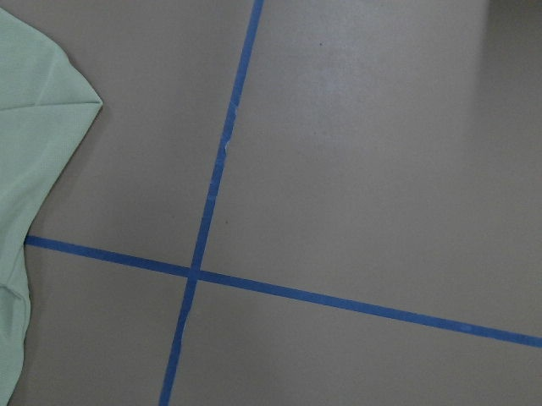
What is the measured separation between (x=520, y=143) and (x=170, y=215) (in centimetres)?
37.5

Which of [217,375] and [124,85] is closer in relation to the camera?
[217,375]

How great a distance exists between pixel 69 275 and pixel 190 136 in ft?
0.60

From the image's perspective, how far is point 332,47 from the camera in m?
0.42

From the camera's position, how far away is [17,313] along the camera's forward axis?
379mm

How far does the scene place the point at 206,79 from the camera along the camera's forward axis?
1.354 ft

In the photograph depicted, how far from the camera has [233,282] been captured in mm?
393

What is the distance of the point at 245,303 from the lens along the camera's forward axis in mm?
391

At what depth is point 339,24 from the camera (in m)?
0.42

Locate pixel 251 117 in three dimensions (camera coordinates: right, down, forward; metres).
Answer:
(-0.021, -0.088, 0.410)

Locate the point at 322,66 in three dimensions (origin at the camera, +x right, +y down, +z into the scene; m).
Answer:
(0.054, -0.145, 0.418)

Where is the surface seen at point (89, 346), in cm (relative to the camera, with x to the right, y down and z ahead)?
(-17.9, 14.2, 38.3)

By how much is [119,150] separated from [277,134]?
163 mm

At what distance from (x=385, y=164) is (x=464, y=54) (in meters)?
0.15

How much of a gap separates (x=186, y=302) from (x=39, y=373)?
0.514 feet

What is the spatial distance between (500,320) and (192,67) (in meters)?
0.41

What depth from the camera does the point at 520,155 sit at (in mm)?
414

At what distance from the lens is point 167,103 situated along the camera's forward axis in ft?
1.34

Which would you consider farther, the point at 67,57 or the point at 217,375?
the point at 67,57

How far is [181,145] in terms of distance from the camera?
405mm
